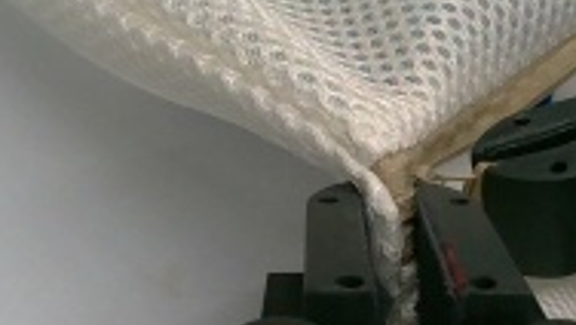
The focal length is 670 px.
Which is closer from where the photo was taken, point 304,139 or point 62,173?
point 304,139

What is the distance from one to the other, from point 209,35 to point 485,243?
0.056m

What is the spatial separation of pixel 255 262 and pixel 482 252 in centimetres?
9.0

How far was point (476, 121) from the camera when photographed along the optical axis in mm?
116

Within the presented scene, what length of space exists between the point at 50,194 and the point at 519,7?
112mm

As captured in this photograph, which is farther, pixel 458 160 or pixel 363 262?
pixel 458 160

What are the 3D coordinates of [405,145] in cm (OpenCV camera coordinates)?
(1.9, -0.3, 10.5)

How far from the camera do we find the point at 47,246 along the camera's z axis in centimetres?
15.1

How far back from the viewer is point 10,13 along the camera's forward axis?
207mm

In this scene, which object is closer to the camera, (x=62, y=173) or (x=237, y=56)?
(x=237, y=56)

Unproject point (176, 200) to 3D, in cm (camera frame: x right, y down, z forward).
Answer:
(-2.8, 1.0, 17.1)

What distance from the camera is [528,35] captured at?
12.0 cm

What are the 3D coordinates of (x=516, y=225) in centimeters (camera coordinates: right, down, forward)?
(3.4, 0.9, 9.7)

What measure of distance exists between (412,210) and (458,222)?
0.039ft

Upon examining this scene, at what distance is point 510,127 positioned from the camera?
112 millimetres

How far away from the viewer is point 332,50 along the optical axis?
0.389 feet

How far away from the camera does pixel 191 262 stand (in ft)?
0.521

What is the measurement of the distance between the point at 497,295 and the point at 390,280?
2.5cm

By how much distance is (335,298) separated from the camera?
0.254 feet

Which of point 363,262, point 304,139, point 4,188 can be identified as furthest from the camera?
point 4,188

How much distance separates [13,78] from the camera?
18.8 cm

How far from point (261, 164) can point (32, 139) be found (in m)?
0.060

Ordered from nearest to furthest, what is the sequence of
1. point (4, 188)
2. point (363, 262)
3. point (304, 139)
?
point (363, 262) → point (304, 139) → point (4, 188)
